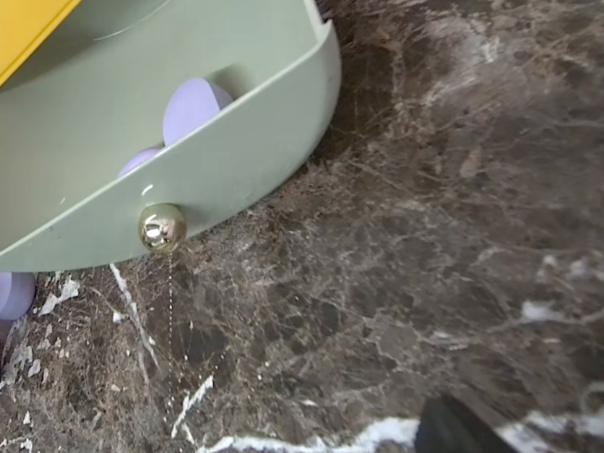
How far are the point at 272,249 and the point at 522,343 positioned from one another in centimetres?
10.9

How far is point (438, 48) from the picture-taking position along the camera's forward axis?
237 mm

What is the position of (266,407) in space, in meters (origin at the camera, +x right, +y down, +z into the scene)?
(-0.019, 0.077, 0.240)

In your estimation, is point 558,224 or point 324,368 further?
point 324,368

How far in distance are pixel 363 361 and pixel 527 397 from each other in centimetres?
5.6

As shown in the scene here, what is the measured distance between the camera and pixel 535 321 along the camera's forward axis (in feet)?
0.657

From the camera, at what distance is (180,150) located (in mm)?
182

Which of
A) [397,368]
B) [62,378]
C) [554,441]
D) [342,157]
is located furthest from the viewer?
[62,378]

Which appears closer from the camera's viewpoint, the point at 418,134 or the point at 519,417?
the point at 519,417

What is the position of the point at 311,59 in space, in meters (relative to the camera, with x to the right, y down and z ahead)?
(0.002, -0.050, 0.158)

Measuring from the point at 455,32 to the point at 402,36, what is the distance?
2.4cm

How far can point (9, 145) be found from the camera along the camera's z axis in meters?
0.265

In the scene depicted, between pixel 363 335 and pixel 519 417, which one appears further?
pixel 363 335

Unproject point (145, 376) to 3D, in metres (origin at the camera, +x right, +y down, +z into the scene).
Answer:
(-0.091, 0.080, 0.279)

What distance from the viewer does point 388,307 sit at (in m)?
0.224

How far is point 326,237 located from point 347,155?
0.126 ft

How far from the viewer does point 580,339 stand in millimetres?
194

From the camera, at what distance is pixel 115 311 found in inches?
11.87

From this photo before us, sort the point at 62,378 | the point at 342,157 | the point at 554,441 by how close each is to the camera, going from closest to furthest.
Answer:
the point at 554,441 → the point at 342,157 → the point at 62,378

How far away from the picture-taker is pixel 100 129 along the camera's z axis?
11.79 inches

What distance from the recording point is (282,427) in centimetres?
23.5

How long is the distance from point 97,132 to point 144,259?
85mm

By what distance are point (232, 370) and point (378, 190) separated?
0.356 ft
